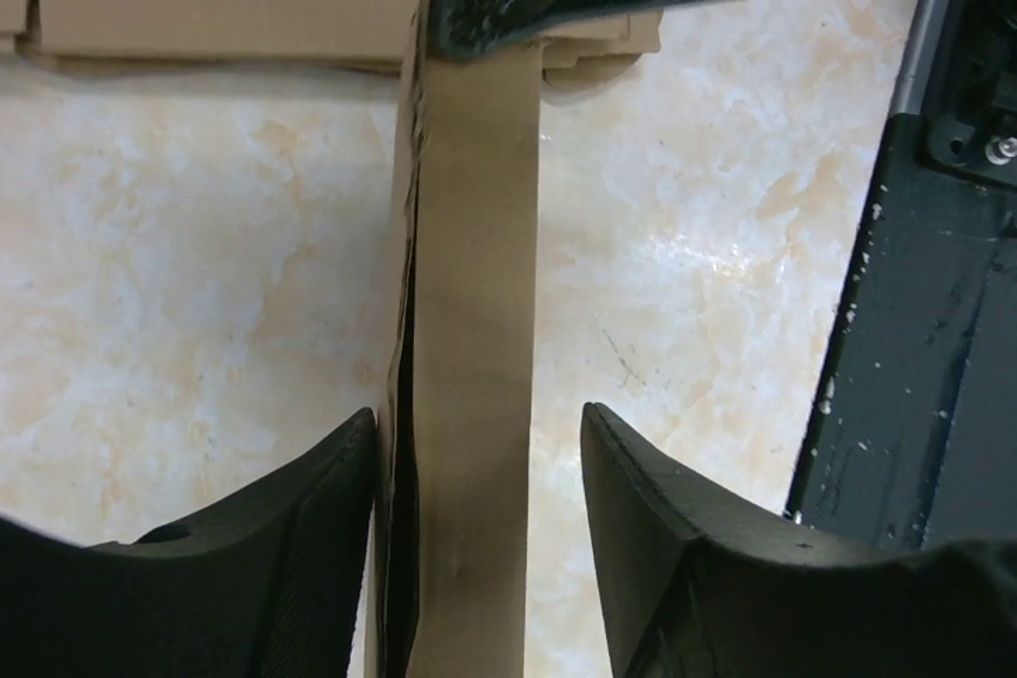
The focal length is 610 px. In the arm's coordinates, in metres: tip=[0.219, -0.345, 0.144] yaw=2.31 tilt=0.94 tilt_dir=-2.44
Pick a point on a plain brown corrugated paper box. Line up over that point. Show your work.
Plain brown corrugated paper box: at (466, 144)
Going straight down, the gripper lands at: (483, 418)
Gap right in the picture: about -0.004 m
Gap up in the picture: about 0.065 m
Picture right, in the arm's axes = (cos(yaw), sin(yaw)) = (cos(2.31), sin(2.31)) = (-0.674, 0.739)
Picture up, in the arm's axes = (-sin(yaw), cos(yaw)) = (-0.739, -0.674)
Move = gap right * picture right + gap up * picture up = -0.004 * (-0.674, 0.739) + 0.065 * (-0.739, -0.674) = (-0.045, -0.047) m
Goal = tip + move = (0.219, -0.345) + (-0.045, -0.047) = (0.174, -0.392) m
Length of the move = sqrt((-0.045)^2 + (-0.047)^2) = 0.065 m
Lined up to begin with (within 0.02 m)? 0.065 >= 0.02, so no
